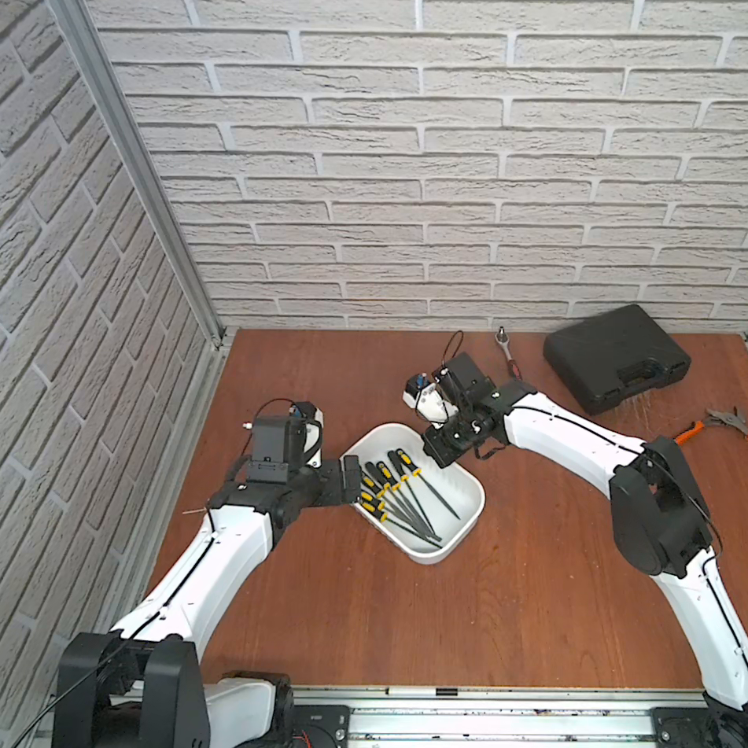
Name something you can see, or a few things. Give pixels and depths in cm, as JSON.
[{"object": "black plastic tool case", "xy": [605, 361], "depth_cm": 113.9}]
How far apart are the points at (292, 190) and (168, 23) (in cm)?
29.0
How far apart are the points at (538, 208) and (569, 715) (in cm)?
82.4
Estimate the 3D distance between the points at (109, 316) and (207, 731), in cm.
68.5
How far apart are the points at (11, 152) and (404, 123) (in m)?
0.53
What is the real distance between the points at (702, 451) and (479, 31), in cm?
78.9
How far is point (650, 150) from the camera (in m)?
0.95
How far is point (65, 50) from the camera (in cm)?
79.6
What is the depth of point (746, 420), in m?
1.09
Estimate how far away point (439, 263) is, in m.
1.14
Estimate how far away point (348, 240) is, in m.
1.09
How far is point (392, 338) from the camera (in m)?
1.23
